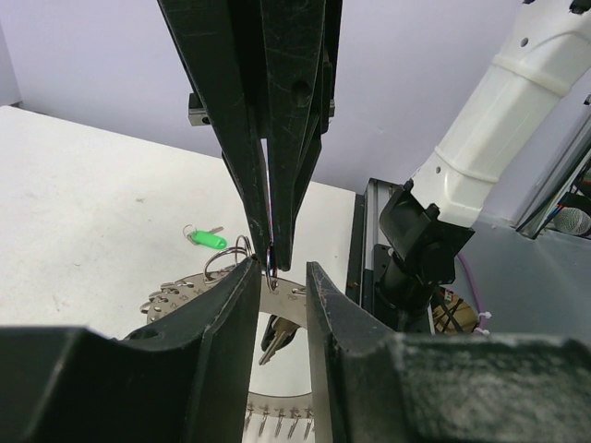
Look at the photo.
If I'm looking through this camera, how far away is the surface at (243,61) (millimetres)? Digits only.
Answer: 136
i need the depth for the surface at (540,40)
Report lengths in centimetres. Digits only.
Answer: 27.3
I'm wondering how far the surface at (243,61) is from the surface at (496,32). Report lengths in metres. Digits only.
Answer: 0.562
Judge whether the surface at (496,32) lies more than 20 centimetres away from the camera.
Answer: yep
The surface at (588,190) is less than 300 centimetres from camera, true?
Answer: yep
